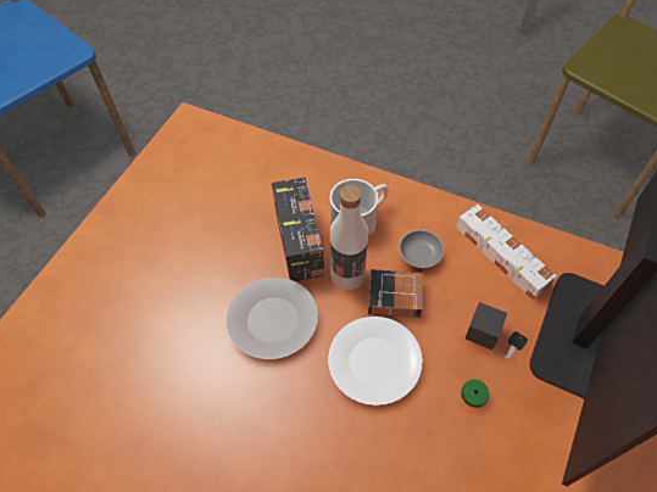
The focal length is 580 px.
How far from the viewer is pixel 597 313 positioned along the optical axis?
84.2 cm

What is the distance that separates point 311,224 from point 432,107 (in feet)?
5.181

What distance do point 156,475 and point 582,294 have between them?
2.450ft

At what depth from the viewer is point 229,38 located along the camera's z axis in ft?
8.645

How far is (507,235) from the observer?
1023 mm

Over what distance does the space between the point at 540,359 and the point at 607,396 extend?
0.208m

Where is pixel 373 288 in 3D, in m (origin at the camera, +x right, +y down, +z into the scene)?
(0.077, 0.071, 0.977)

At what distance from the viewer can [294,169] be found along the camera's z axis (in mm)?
1161

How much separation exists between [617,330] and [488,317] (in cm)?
19.9

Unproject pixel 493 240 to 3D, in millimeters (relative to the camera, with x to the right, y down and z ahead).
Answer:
(295, -10, 1018)

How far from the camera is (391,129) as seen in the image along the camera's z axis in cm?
232.7

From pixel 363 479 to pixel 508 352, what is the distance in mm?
313

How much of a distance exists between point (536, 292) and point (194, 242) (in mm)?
612

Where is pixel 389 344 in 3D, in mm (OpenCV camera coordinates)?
(101, 162, 948)

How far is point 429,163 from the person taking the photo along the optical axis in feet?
7.308

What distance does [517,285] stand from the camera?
1.008 meters

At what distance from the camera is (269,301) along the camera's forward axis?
0.996m

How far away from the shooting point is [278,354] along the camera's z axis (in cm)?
93.1
